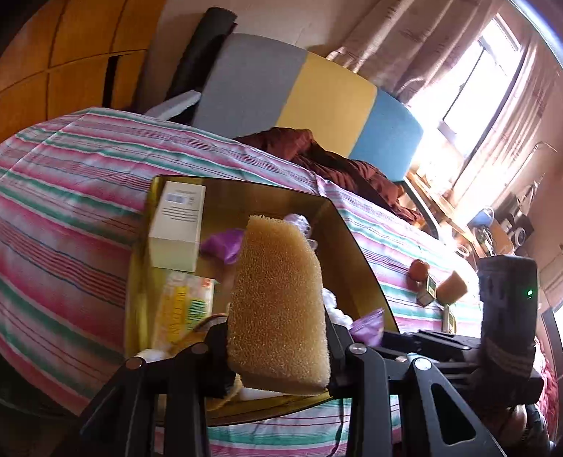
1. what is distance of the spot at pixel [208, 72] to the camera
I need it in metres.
The spot at pixel [208, 72] sits about 0.822 metres away.
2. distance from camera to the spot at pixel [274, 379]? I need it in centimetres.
Close to 5.6 centimetres.
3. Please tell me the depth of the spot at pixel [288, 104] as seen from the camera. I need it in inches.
It's roughly 35.0 inches from the lens.
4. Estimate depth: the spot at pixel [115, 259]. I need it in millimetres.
That's 202 millimetres.
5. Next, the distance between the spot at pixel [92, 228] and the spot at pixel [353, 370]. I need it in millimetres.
The distance is about 309 millimetres.
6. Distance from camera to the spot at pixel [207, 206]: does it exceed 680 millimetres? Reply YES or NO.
NO
